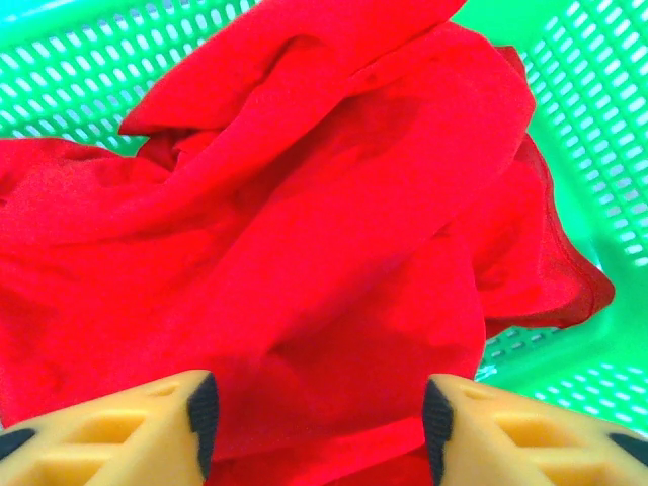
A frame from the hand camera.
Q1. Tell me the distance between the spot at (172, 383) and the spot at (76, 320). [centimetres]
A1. 8.4 cm

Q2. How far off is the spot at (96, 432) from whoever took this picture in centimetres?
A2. 7.3 cm

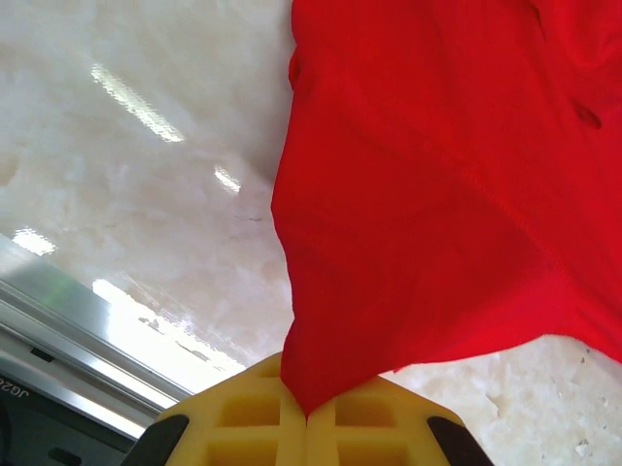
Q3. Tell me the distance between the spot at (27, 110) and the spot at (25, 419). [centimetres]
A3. 14.3 cm

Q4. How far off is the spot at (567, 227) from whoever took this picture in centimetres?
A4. 25.5 cm

